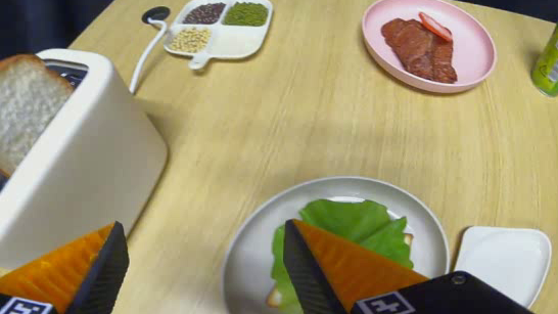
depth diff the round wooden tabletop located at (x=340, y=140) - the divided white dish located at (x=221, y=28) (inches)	-3.7
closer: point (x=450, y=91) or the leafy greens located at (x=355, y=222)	leafy greens located at (x=355, y=222)
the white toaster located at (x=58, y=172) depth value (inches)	7.8
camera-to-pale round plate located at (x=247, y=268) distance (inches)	11.5
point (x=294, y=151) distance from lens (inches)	14.9
